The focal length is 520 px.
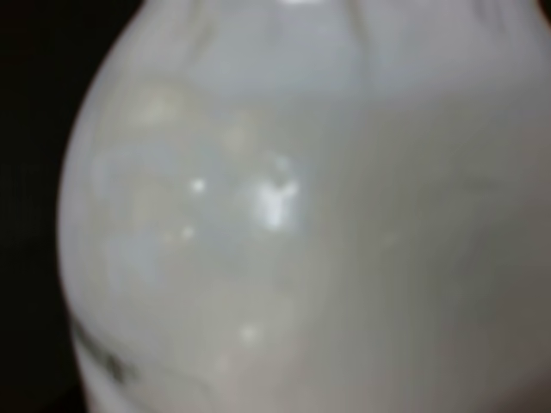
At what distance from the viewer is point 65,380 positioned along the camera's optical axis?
0.240 meters

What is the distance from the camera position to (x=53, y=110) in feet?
0.792

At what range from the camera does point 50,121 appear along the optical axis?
241 millimetres

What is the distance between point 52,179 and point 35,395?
98mm

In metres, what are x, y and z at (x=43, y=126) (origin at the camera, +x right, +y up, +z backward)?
(-0.106, 0.035, -0.241)

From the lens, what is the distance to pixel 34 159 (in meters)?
0.241

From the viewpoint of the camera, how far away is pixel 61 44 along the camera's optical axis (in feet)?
0.792

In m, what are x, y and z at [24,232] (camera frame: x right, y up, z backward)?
(-0.114, -0.013, -0.240)

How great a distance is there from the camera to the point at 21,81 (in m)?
0.241

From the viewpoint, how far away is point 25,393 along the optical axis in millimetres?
239

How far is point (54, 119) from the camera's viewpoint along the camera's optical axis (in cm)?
24.1

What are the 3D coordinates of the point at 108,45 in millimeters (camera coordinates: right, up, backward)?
(-76, 73, -242)

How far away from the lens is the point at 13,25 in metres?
0.241

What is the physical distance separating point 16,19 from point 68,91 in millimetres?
40
